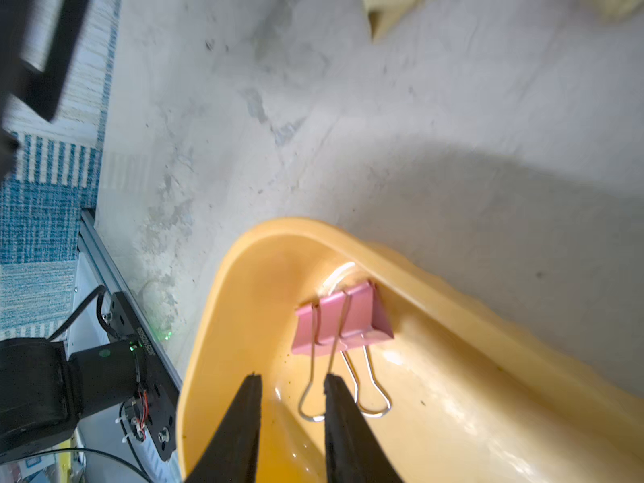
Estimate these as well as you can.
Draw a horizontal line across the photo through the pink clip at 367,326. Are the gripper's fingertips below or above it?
below

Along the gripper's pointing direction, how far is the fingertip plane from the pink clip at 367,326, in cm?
~3.1 centimetres

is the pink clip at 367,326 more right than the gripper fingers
yep

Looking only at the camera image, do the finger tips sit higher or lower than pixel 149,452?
higher

